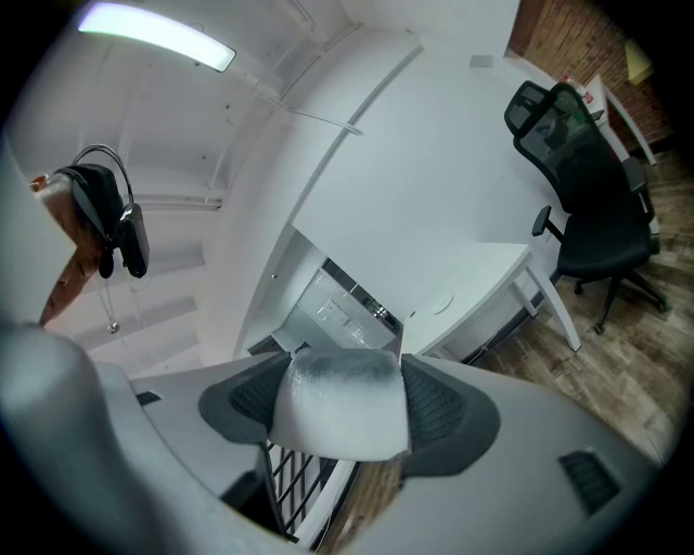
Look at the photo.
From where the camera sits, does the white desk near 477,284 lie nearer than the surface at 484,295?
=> no
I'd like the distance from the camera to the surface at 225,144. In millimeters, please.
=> It's about 1399 millimeters away.
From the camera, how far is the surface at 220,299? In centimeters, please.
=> I'd say 247.9 centimeters.
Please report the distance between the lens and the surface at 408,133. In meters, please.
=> That's 1.022 meters.
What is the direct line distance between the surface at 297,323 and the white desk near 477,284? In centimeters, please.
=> Roughly 484.3 centimeters.
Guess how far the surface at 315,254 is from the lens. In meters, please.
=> It's 3.950 meters away.
